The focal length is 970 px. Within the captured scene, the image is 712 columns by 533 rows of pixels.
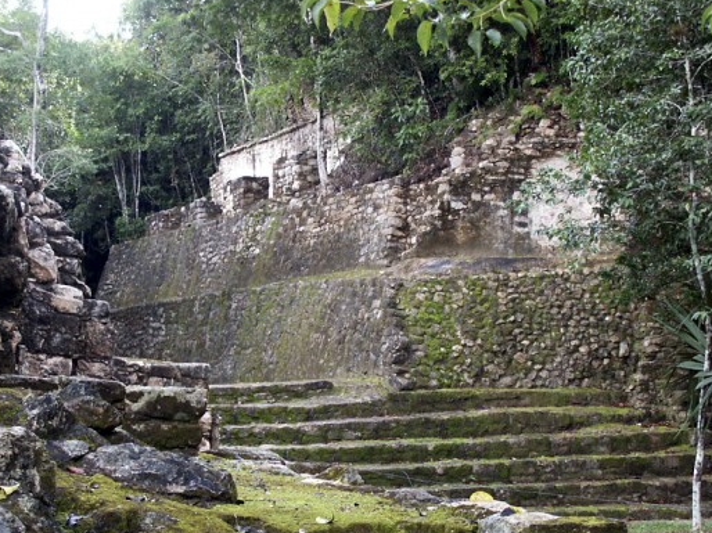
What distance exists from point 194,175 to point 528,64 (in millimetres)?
11360

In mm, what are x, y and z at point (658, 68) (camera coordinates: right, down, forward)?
(2947, -1925, 9545)

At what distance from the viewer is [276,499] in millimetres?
4275

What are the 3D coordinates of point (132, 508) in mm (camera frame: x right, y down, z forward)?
(-754, 817, 3231)

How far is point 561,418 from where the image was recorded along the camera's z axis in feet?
38.5

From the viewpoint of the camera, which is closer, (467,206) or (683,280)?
(683,280)

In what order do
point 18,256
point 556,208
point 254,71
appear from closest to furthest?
point 18,256, point 556,208, point 254,71

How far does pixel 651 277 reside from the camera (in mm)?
9940

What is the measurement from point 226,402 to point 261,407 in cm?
56

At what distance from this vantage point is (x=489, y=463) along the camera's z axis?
10.5m

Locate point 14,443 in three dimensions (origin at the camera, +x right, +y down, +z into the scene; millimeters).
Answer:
(-1057, 549, 2976)

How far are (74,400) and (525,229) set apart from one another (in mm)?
11411

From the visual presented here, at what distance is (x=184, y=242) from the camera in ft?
66.0

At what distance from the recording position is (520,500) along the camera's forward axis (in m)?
10.2

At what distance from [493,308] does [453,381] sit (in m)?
1.27

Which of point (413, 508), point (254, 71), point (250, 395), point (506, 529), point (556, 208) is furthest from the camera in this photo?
point (254, 71)

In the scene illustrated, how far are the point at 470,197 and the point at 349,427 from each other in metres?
5.17

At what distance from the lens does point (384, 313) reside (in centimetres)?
1336

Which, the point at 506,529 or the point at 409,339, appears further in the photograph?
the point at 409,339

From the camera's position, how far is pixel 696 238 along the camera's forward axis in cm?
923

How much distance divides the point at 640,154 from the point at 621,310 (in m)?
4.62

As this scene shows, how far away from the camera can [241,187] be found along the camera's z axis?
1963 centimetres

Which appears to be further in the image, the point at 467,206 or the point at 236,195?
the point at 236,195
